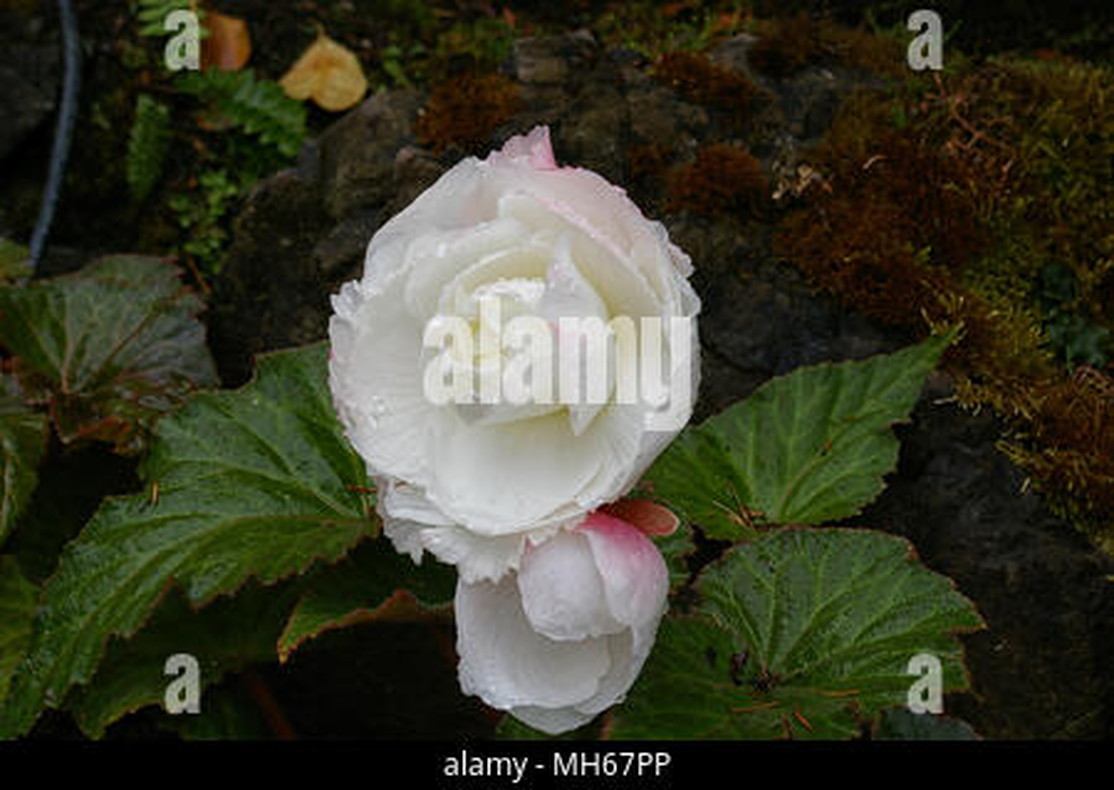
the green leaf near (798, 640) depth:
537 mm
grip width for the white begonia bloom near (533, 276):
96 mm
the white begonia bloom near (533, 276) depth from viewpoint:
451 mm
